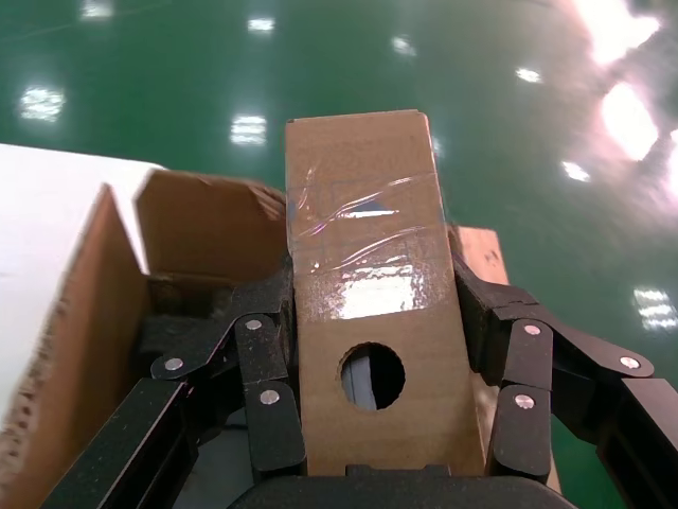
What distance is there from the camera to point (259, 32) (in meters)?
1.992

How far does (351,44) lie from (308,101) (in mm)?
495

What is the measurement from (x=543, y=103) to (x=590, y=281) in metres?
1.018

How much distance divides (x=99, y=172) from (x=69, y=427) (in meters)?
0.363

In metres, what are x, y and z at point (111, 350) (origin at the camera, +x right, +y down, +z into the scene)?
(-0.199, 0.084, 0.405)

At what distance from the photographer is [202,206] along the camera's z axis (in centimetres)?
42.1

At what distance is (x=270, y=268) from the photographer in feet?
1.644

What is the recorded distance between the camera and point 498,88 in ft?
7.580

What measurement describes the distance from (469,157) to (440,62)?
0.612m

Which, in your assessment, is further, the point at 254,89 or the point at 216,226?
the point at 254,89

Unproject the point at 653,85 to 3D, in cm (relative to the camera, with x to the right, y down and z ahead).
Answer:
(181.9, -97.9, 264.0)

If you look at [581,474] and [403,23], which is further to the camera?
[403,23]

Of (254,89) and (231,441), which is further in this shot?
(254,89)

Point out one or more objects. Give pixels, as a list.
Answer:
- small brown box (370, 265)

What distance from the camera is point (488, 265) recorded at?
150.1cm

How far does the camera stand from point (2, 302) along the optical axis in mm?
482

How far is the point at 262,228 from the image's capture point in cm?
44.6

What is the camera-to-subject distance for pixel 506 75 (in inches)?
93.61
